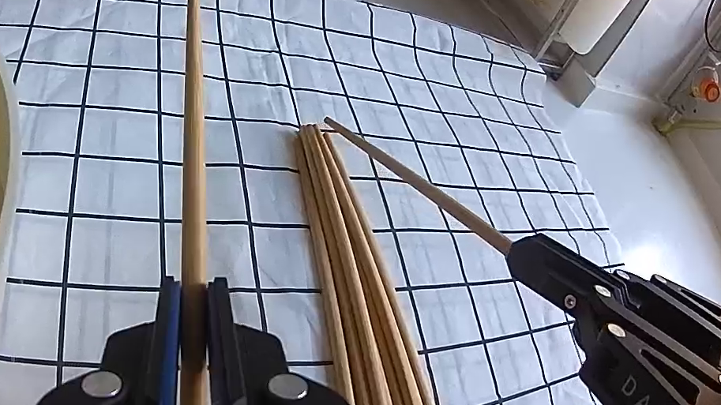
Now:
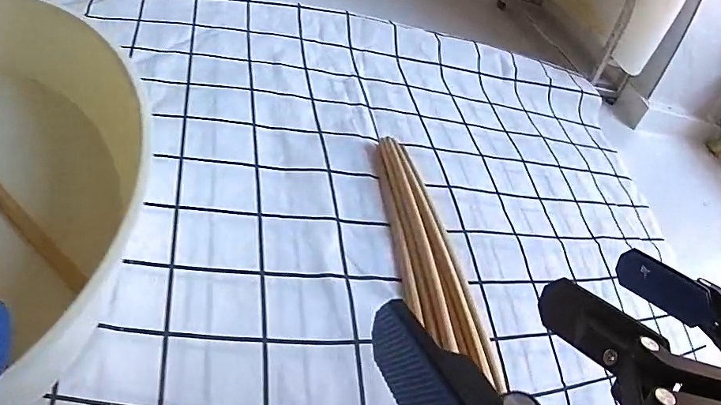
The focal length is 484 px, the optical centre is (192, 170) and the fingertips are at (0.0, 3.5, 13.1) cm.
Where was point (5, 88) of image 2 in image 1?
out of view
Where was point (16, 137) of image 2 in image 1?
out of view
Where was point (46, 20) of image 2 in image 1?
out of view
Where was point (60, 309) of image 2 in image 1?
out of view
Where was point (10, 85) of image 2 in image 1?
out of view
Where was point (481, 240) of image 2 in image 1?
[411, 239]
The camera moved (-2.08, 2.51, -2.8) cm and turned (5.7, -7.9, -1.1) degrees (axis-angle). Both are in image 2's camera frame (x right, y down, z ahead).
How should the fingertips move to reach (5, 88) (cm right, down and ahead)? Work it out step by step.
Same point in image 1: out of view, so can't triangulate
Depth ~ 29.1 cm
Right of the camera ~ -12.0 cm
Down from the camera ~ -5.2 cm
Offset = (right, down, depth) - fingertips = (-12.0, -5.2, 29.1) - (0.0, 3.5, 13.1) = (-12.0, -8.7, 16.0) cm
Between the fingers? no
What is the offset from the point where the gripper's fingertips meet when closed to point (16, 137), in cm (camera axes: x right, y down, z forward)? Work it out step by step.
Same point in image 1: out of view, so can't triangulate
Depth ~ 26.3 cm
Right of the camera ~ -10.0 cm
Down from the camera ~ -1.9 cm
Offset = (right, down, depth) - fingertips = (-10.0, -1.9, 26.3) - (0.0, 3.5, 13.1) = (-10.0, -5.4, 13.2) cm
Between the fingers? no
